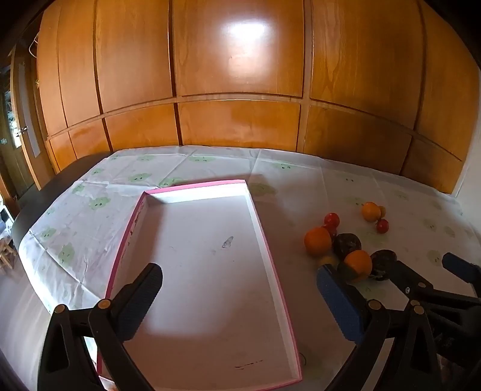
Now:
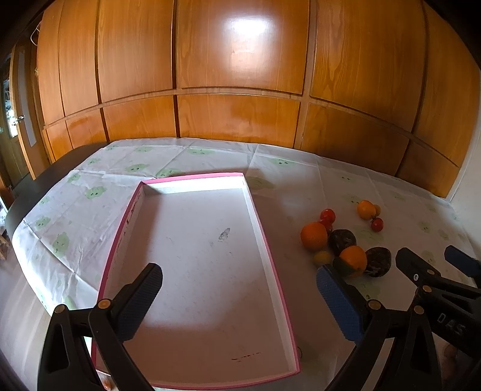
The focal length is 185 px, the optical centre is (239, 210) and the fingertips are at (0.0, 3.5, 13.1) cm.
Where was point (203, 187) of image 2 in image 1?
[206, 195]
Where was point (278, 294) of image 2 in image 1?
[280, 301]
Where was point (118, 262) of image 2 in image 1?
[123, 273]
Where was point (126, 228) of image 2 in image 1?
[130, 238]
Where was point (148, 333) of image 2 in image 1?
[151, 339]
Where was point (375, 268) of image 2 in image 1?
[380, 271]
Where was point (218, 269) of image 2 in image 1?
[221, 277]
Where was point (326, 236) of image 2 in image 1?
[329, 241]
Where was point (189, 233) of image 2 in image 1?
[192, 242]
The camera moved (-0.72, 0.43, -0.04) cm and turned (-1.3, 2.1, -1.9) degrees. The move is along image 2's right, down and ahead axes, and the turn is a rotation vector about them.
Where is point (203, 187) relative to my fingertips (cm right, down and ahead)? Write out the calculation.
In image 1: (206, 195)
Lens distortion: small
Without the rotation = (206, 195) rotated by (1.3, -2.1, 1.9) degrees = (199, 189)
Shift in x = 199 − 203 = -4 px, too small to triangulate
Estimated depth ≈ 31.5 cm
Right of the camera = (x − centre x) × depth / focal length = (203 − 239) × 31.5 / 185 = -6.1 cm
Down from the camera = (y − centre y) × depth / focal length = (187 − 210) × 31.5 / 185 = -3.9 cm
From the fingertips = (right, down, depth) − fingertips = (-6.1, -3.9, 31.5) − (0.0, 3.5, 13.1) = (-6.1, -7.4, 18.4) cm
Would closing now pinch that exact spot? no
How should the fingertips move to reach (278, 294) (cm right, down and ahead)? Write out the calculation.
In image 1: (280, 301)
Lens distortion: too large to triangulate
Estimated depth ≈ 16.0 cm
Right of the camera ≈ 3.7 cm
Down from the camera ≈ 8.0 cm
From the fingertips = (right, down, depth) − fingertips = (3.7, 8.0, 16.0) − (0.0, 3.5, 13.1) = (3.7, 4.5, 2.9) cm
Would closing now pinch that exact spot? no
